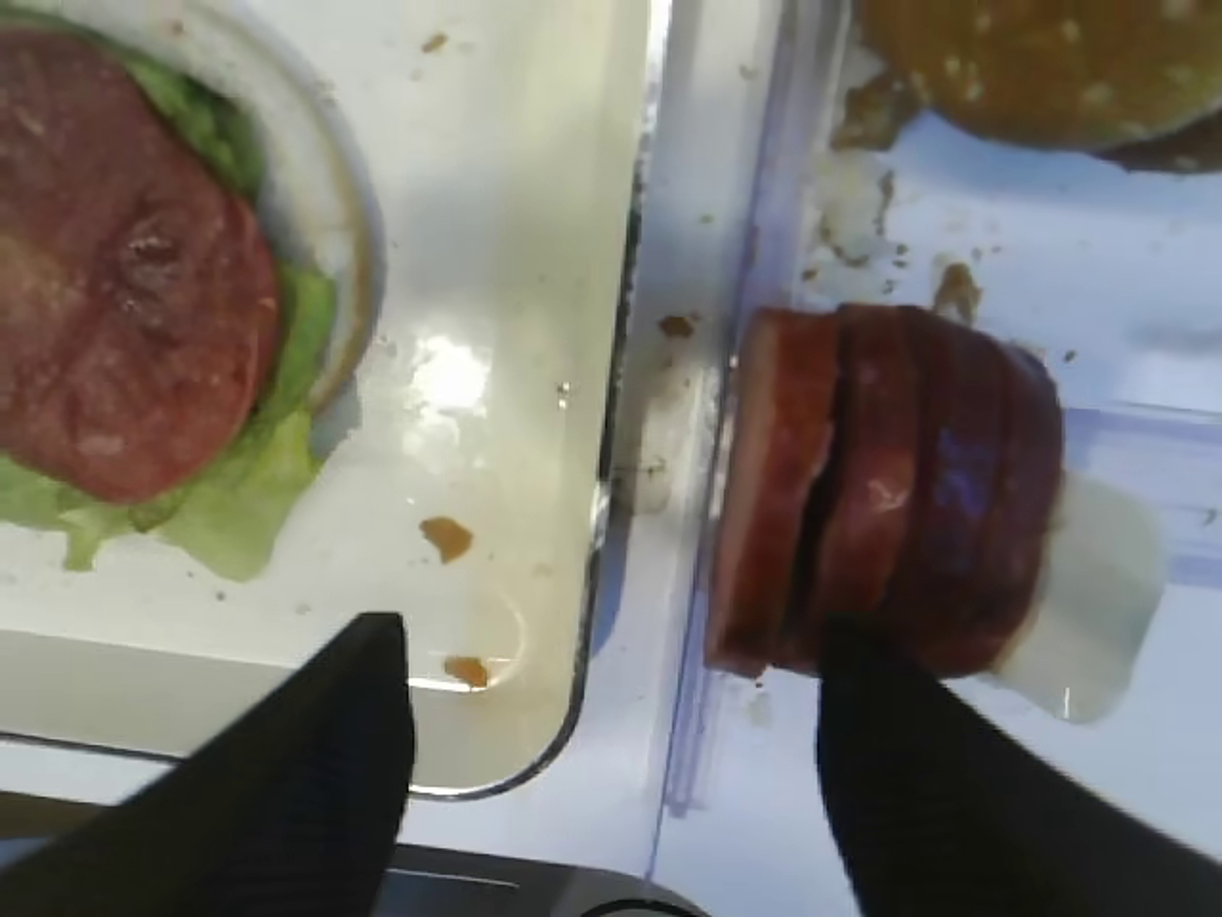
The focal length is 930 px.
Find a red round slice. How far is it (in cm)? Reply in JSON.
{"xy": [138, 272], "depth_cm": 16.0}
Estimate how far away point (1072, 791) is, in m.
0.08
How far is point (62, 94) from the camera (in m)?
0.15
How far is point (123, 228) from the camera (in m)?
0.16
